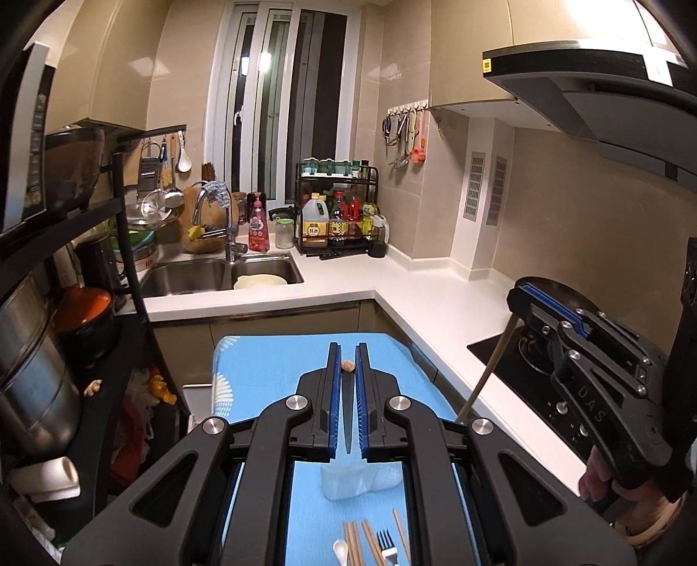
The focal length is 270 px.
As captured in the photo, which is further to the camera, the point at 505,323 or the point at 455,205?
the point at 455,205

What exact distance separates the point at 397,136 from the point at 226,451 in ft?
4.099

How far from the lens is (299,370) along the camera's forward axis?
0.626 meters

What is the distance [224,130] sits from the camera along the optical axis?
1106mm

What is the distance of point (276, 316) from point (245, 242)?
537 millimetres

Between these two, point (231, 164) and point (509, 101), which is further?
point (231, 164)

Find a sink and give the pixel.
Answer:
[217, 274]

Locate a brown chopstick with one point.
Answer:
(347, 418)

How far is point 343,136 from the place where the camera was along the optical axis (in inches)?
51.15

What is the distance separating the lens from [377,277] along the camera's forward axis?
1.062 m

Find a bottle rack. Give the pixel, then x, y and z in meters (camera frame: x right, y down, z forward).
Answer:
(337, 209), at (-0.053, -0.349, 1.229)

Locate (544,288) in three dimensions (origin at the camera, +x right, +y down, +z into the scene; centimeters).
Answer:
(62.9, 1.8, 69.7)

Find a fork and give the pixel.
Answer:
(386,544)

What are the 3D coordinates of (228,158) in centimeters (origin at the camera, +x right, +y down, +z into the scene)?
(-62.9, -64.7, 118.3)

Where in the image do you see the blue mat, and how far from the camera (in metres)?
(270, 361), 0.645 metres

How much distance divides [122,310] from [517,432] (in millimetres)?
1159

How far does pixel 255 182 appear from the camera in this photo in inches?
50.18

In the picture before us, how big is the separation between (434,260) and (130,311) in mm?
1224

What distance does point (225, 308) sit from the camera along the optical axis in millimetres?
788

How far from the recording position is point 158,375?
752 millimetres

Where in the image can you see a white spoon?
(341, 551)

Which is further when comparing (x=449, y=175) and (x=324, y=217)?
(x=324, y=217)

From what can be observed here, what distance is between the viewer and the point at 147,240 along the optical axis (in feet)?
3.014
